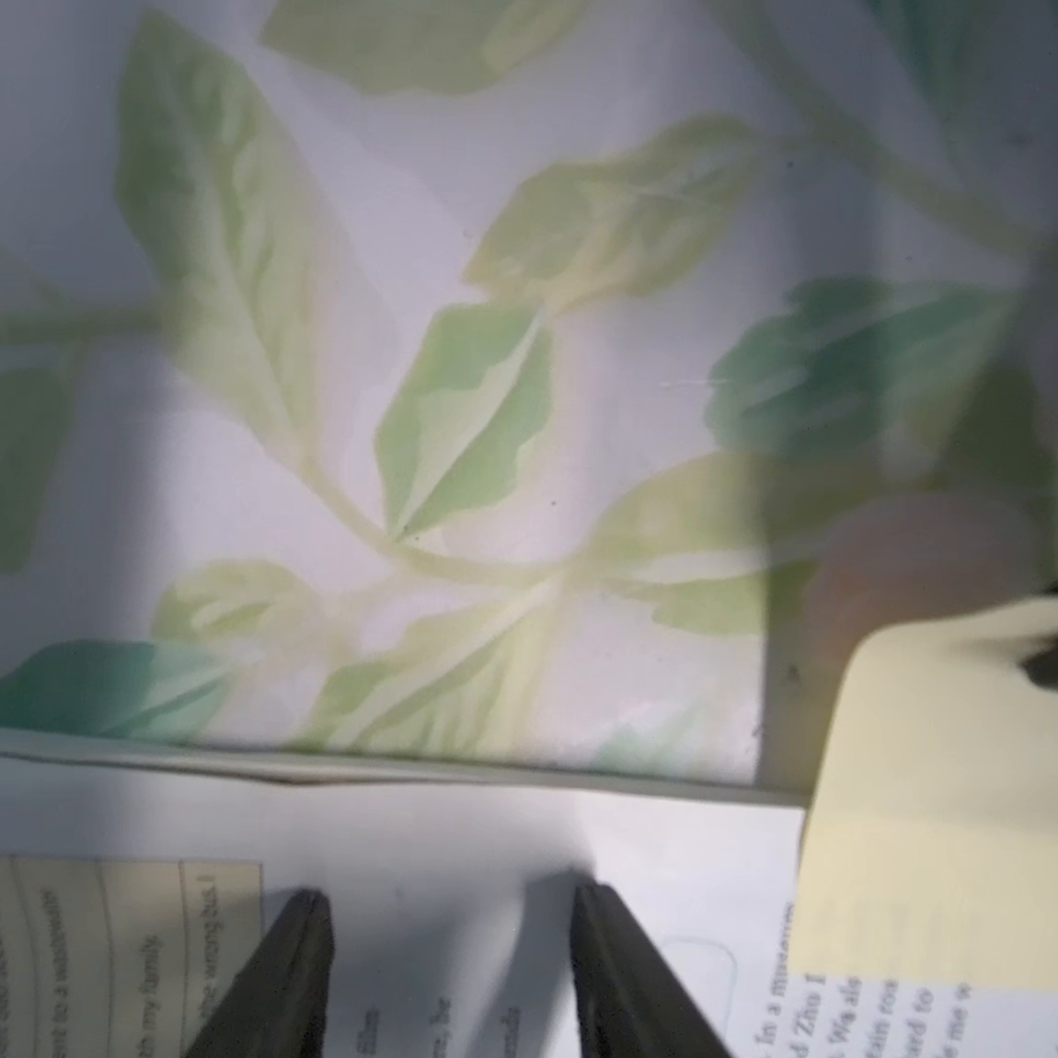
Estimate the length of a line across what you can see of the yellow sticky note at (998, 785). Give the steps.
Physical size ≈ 5.7 cm
Edge pixels: (973, 984), (1022, 601)
Size in the image = √((1022 − 973)² + (984 − 601)²) = 386 px
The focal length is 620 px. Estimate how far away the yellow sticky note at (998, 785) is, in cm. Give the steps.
Depth = focal length × physical size ÷ size in the image = 620 × 5.7 ÷ 386 = 9.2 cm
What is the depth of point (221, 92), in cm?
8.8
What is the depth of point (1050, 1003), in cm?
9.7
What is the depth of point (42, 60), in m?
0.087
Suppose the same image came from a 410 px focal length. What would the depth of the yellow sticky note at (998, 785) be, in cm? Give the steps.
Depth = focal length × physical size ÷ size in the image = 410 × 5.7 ÷ 386 = 6.1 cm
